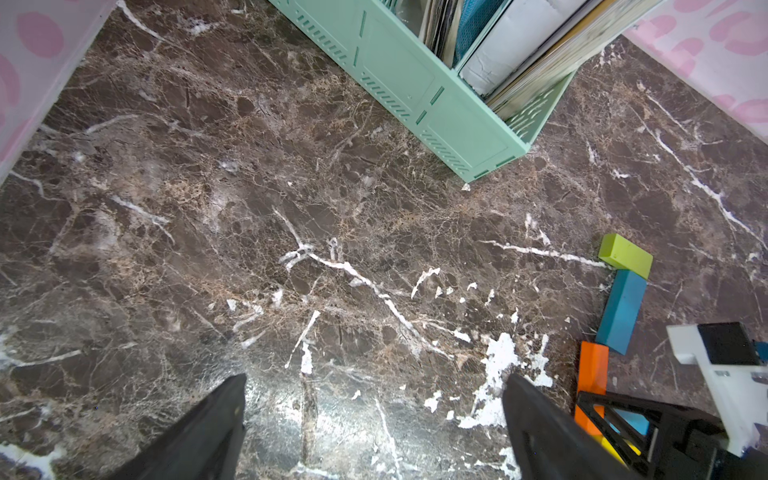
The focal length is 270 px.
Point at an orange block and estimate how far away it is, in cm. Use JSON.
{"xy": [593, 359], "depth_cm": 30.2}
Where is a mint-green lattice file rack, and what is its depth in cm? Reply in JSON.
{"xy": [356, 31], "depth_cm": 22.7}
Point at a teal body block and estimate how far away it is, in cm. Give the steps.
Pixel: (622, 309)
Edges: (609, 347), (634, 273)
Size in pixels = sqrt((634 - 609)^2 + (347 - 273)^2) = 78 px
Real size: about 8.9 cm
Distance = focal length * real size / size in pixels = 270 * 8.9 / 78 = 30.8 cm
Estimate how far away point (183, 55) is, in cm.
25.0
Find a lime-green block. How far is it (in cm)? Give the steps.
Pixel: (622, 254)
Edges: (602, 243), (650, 268)
Size in pixels = sqrt((650 - 602)^2 + (268 - 243)^2) = 54 px
Real size: about 6.3 cm
Distance = focal length * real size / size in pixels = 270 * 6.3 / 54 = 31.5 cm
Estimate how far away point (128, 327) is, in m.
0.227
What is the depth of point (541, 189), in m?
0.320
